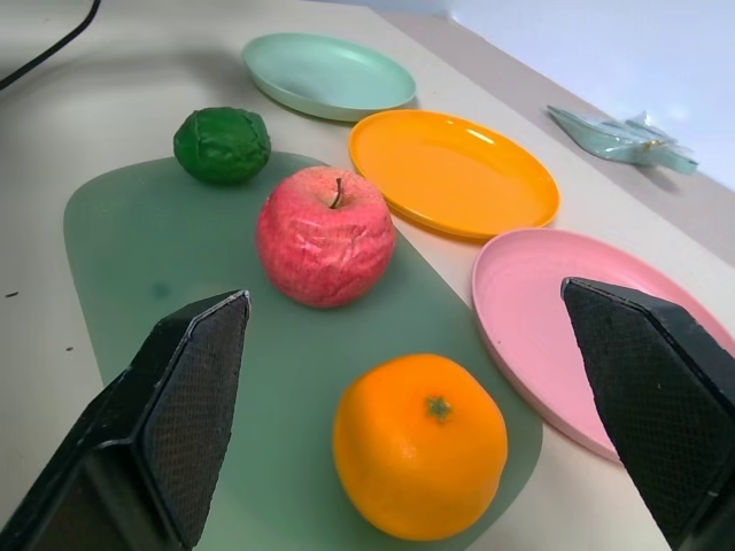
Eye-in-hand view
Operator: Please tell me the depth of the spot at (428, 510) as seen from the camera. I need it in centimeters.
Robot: 16.4 centimeters
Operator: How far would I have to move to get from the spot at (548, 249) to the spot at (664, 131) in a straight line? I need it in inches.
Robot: 16.6 inches
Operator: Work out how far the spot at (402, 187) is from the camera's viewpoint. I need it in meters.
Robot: 0.393 meters
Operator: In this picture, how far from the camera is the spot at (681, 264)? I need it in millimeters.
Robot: 420 millimeters
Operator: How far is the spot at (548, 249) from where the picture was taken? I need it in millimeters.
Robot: 363 millimeters
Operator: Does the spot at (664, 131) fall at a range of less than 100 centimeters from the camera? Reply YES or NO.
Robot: YES
